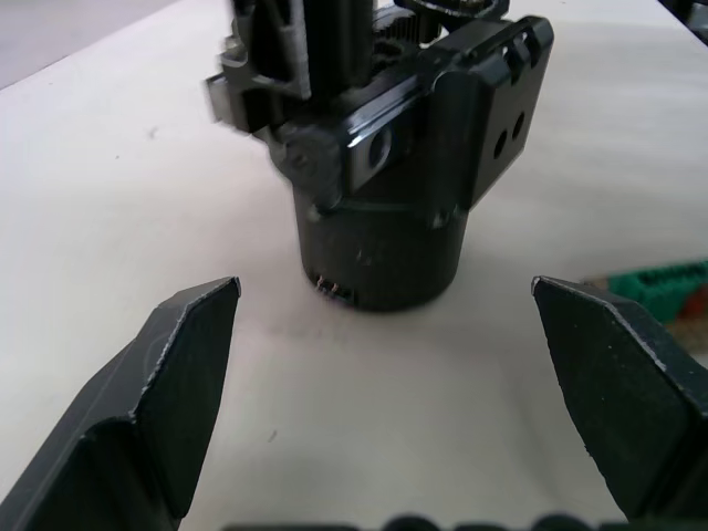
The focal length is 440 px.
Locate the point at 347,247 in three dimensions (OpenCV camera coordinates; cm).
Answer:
(-0.2, -0.5, 10.8)

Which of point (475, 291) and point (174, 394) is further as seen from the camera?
point (475, 291)

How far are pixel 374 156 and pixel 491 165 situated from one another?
0.03 meters

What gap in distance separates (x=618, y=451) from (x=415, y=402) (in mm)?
43

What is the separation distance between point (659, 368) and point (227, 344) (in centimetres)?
7.3

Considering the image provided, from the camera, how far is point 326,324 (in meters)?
0.12

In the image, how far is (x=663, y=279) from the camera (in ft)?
0.36

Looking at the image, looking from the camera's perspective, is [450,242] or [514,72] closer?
[514,72]

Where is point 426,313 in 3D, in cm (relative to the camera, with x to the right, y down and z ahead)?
(2.0, 1.3, 12.1)

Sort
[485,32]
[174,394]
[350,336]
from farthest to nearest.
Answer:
1. [350,336]
2. [485,32]
3. [174,394]

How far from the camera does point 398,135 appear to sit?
75mm

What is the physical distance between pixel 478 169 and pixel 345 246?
3.7 centimetres

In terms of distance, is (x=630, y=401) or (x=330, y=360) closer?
(x=630, y=401)

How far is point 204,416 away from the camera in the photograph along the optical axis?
2.94 inches

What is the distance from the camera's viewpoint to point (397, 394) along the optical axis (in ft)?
0.34

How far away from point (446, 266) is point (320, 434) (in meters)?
0.05

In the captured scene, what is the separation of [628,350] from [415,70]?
0.06 m

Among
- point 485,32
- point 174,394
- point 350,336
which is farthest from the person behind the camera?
point 350,336

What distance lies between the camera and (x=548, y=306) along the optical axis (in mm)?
92

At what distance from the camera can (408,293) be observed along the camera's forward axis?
0.12 metres

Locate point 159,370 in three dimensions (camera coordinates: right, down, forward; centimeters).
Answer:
(-2.8, 1.5, 6.2)

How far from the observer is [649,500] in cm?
6.3

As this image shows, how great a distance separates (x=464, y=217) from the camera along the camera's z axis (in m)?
0.11
